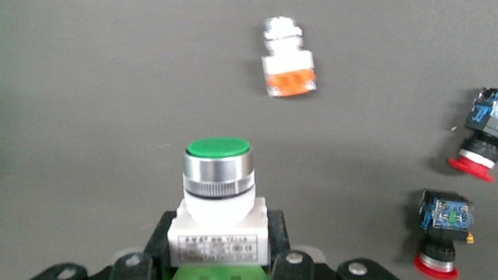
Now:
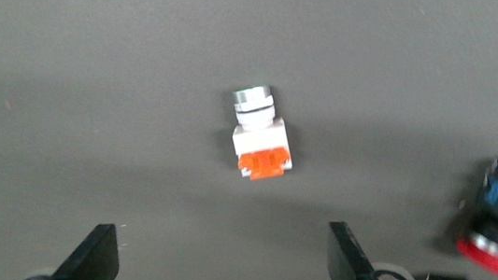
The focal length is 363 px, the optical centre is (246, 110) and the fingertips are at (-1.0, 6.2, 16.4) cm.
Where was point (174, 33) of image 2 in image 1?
out of view
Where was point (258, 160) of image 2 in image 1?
[286, 79]
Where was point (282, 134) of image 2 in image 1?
[309, 58]
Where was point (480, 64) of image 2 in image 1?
[469, 8]
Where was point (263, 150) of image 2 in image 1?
[290, 72]
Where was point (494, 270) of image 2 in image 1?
[479, 177]
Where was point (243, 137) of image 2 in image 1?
[275, 60]
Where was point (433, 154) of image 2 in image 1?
[431, 84]
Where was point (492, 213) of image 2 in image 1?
[479, 129]
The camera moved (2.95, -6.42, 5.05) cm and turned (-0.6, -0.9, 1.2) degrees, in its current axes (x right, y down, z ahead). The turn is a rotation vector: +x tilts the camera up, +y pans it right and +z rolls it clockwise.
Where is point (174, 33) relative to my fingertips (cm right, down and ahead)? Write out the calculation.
In image 1: out of view, so can't triangulate
Estimated depth ≈ 26.5 cm
Right of the camera = (x - centre x) × depth / focal length = (174 - 246) × 26.5 / 363 = -5.3 cm
Down from the camera = (y - centre y) × depth / focal length = (33 - 110) × 26.5 / 363 = -5.6 cm
Offset = (right, down, depth) - fingertips = (-5.3, -5.6, 26.5) - (-1.0, 6.2, 16.4) = (-4.3, -11.8, 10.1) cm
Is that point where the fingertips would close? no
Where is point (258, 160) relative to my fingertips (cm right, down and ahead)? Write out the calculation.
In image 1: (286, 79)
Lens distortion: small
With the camera's turn undone = (286, 79) rotated by (0.6, 0.9, -1.2) degrees = (291, 74)
Disparity in y = 74 - 160 = -86 px
Pixels from centre = 74 - 110 = -36 px
Depth = (focal length × move down - pixels from centre × move ahead) / disparity = (363 × (-6.42) - (-36) × 5.05) / (-86) = (-2330.46 - (-181.8)) / (-86) = -2148.66 / (-86) = 25.0 cm
Right of the camera = (x - centre x) × depth / focal length = (258 - 246) × 25.0 / 363 = 0.8 cm
Down from the camera = (y - centre y) × depth / focal length = (160 - 110) × 25.0 / 363 = 3.4 cm
Offset = (right, down, depth) - fingertips = (0.8, 3.4, 25.0) - (-1.0, 6.2, 16.4) = (1.8, -2.8, 8.6) cm
Is that point where the fingertips would close? no
